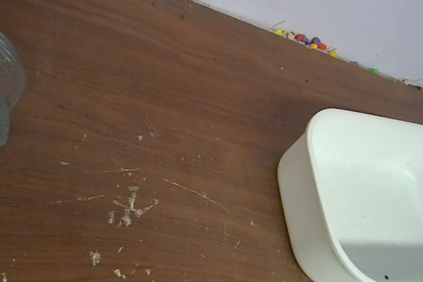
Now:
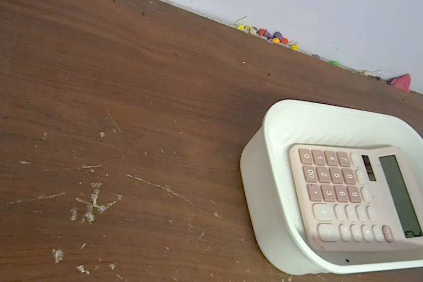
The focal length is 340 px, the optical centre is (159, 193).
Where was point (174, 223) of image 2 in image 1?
[210, 230]
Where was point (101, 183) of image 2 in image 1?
[138, 187]
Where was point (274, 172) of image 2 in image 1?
[317, 182]
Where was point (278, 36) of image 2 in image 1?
[316, 42]
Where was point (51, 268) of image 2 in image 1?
[88, 270]
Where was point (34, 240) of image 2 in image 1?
[72, 241]
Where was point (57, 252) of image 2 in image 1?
[95, 255]
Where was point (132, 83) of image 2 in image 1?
[170, 86]
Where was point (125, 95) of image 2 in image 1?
[163, 98]
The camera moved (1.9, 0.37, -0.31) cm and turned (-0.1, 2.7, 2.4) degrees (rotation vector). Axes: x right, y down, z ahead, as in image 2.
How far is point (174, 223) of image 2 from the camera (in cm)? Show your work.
Same point in image 1: (210, 230)
Lens distortion: small
With the camera's turn undone = (210, 230) rotated by (0.1, -2.7, -2.4) degrees = (195, 227)
Disparity in x = 195 − 174 = 21 px
Pixels from centre = 195 − 159 = 36 px
Depth = (focal length × move right − pixels from centre × move ahead) / disparity = (340 × 1.9 − 36 × (-0.31)) / 21 = (646 − (-11.16)) / 21 = 657.16 / 21 = 31.3 cm
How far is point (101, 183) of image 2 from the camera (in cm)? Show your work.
Same point in image 1: (138, 187)
Lens distortion: small
With the camera's turn undone = (138, 187) rotated by (0.1, -2.7, -2.4) degrees = (122, 188)
Disparity in x = 122 − 101 = 21 px
Pixels from centre = 122 − 159 = -37 px
Depth = (focal length × move right − pixels from centre × move ahead) / disparity = (340 × 1.9 − (-37) × (-0.31)) / 21 = (646 − 11.47) / 21 = 634.53 / 21 = 30.2 cm
